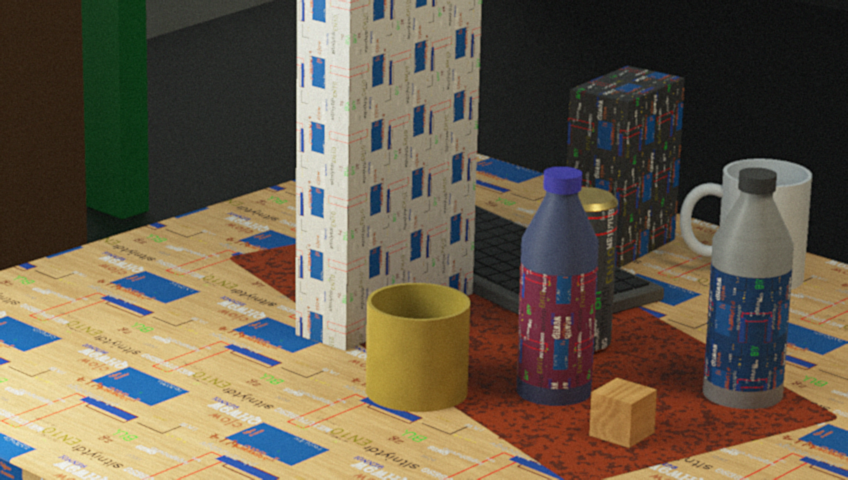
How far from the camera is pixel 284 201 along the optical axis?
8.342 feet

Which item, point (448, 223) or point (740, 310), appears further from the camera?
point (448, 223)

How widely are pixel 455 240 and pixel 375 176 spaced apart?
0.143 metres

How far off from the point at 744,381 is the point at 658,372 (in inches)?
3.85

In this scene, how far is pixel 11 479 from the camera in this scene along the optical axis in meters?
1.973

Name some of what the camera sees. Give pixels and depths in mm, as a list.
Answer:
- bottle (749, 299): 2057 mm

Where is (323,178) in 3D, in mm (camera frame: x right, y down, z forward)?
(-83, -51, 2149)

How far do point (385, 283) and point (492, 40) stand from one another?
346.8 centimetres

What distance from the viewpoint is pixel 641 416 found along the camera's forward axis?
2018mm

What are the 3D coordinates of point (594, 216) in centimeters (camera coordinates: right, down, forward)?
(14.0, -1.9, 214.2)

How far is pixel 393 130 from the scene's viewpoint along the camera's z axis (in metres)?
2.167

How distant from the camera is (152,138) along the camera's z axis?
4934mm

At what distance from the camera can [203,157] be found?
483.3 cm

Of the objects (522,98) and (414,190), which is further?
(522,98)

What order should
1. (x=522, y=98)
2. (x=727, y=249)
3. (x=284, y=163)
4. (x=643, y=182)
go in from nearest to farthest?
1. (x=727, y=249)
2. (x=643, y=182)
3. (x=284, y=163)
4. (x=522, y=98)

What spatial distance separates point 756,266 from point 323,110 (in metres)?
0.376

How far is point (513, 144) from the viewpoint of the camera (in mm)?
4949

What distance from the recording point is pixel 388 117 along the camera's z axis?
84.94 inches
